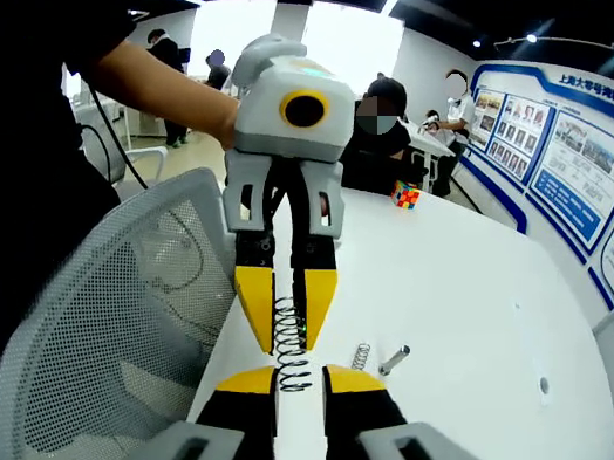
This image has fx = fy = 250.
Prompt: Distance from camera: which is greater, the spot at column 307, row 434 or the spot at column 473, row 136?
A: the spot at column 307, row 434
B: the spot at column 473, row 136
Response: B

Prompt: Distance from camera: which is greater, the spot at column 377, row 333 or the spot at column 266, row 391?
A: the spot at column 266, row 391
B: the spot at column 377, row 333
Response: B

Prompt: Distance from camera: which is greater, the spot at column 431, row 287 or the spot at column 313, row 55?
A: the spot at column 431, row 287
B: the spot at column 313, row 55
Response: B

Prompt: What's the distance from my viewpoint to the spot at column 408, row 129?
A: 226.1cm
B: 158.8cm
C: 111.5cm
Response: A

